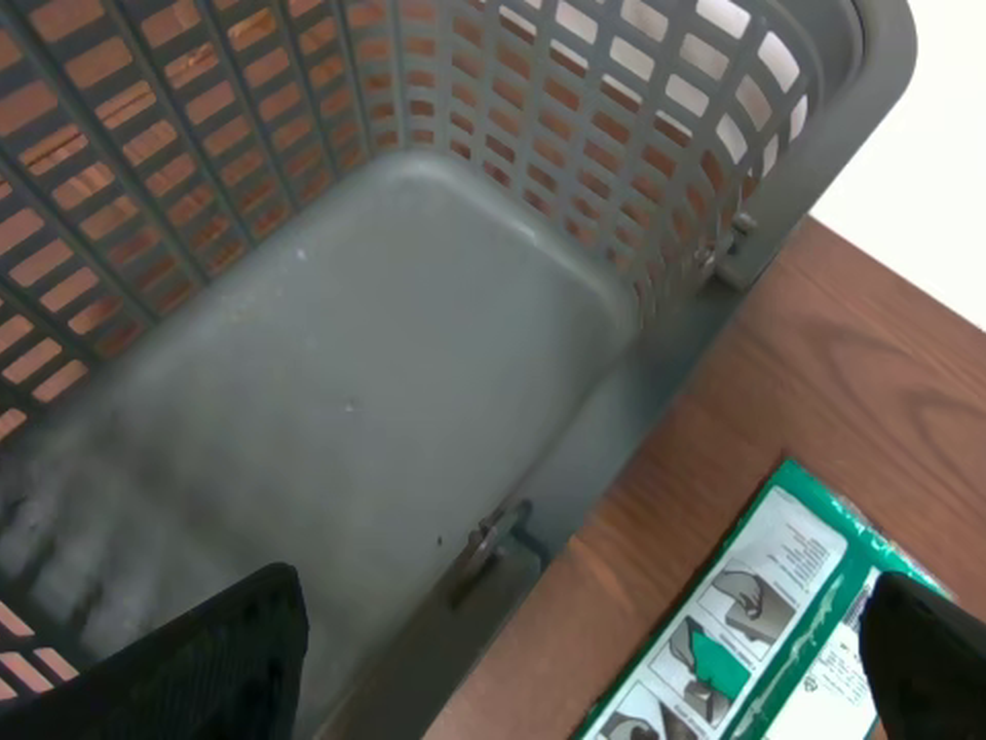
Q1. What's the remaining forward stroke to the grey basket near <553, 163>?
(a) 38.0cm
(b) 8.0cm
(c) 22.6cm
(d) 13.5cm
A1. a

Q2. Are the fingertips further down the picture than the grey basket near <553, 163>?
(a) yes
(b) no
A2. a

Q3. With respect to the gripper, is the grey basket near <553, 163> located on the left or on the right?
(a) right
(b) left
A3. b

